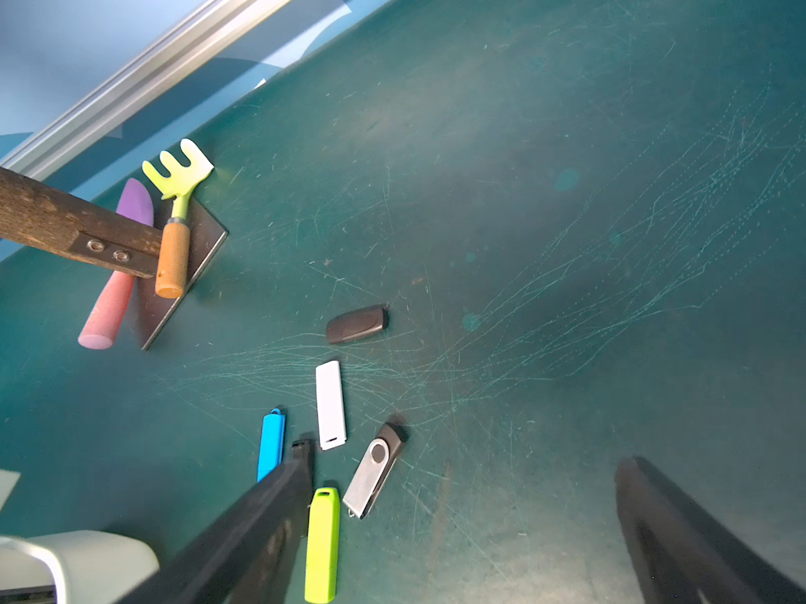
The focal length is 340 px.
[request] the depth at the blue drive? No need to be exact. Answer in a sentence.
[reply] Looking through the camera, the blue drive is about 27 cm away.
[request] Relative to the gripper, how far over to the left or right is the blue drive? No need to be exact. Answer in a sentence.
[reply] Lining my fingers up with the blue drive takes a sideways move of 14 cm to the left.
